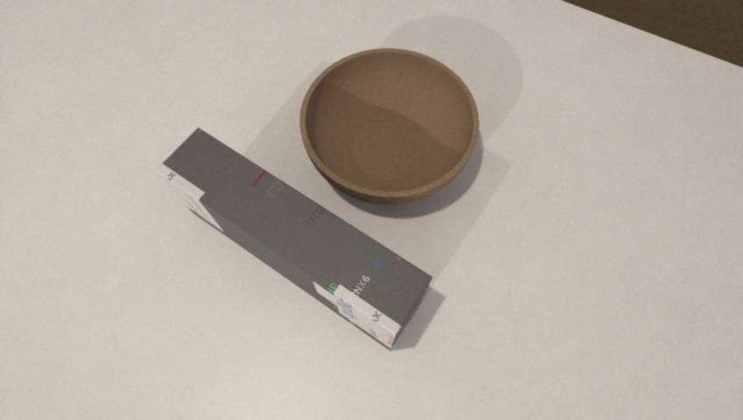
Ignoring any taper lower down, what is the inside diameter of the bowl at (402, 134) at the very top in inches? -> 4.4
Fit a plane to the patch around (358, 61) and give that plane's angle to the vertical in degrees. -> 4
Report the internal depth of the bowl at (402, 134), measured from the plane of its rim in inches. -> 1.7
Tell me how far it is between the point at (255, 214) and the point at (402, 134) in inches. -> 5.6
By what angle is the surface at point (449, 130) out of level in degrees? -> 46
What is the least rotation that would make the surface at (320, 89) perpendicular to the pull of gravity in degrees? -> 83
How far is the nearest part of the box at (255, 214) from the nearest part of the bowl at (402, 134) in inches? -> 0.9
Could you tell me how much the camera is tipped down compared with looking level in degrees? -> 66
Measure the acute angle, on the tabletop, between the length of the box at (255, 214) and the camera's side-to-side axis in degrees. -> 34
